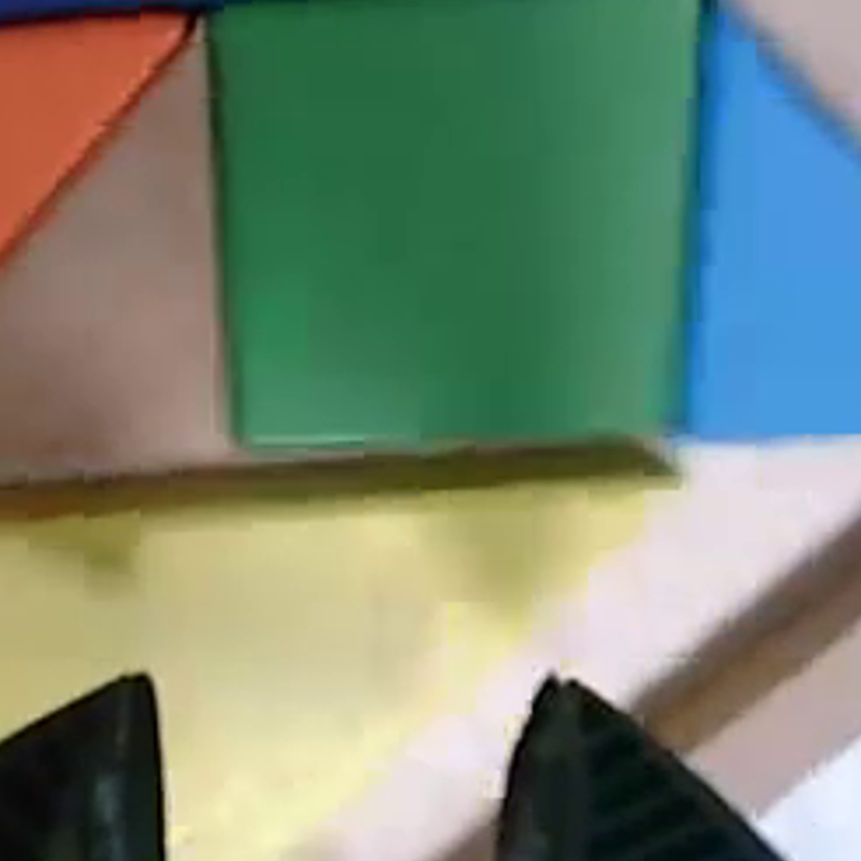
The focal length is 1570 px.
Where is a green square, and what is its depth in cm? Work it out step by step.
Position in the image: (456, 166)
Opposite edges: (223, 220), (688, 199)
Apparent size = √((688 − 223)² + (220 − 199)²) = 465 px
Actual size ≈ 4.0 cm
Depth = focal length × actual size ÷ apparent size = 1570 × 4.0 ÷ 465 = 13.5 cm
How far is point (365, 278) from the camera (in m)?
0.138
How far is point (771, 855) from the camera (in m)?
0.105
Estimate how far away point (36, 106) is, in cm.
13.5
